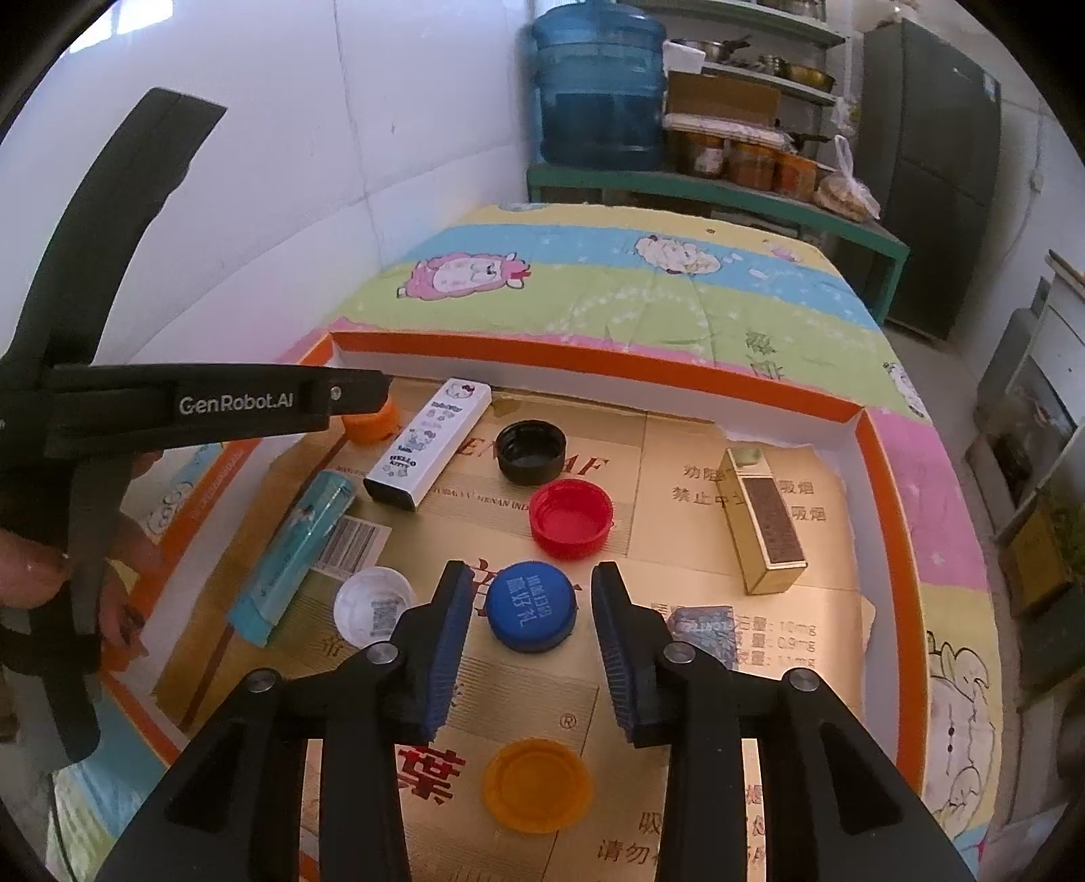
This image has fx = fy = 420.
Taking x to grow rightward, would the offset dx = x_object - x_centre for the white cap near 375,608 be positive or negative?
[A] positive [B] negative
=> [B]
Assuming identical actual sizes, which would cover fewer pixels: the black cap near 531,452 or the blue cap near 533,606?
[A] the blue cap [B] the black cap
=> [B]
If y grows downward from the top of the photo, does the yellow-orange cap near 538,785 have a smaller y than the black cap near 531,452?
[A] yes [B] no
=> [B]
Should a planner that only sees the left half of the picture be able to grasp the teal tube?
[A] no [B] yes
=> [B]
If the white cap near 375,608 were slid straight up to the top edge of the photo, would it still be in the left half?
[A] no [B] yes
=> [B]
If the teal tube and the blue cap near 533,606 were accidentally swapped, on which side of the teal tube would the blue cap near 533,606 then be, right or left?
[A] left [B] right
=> [A]
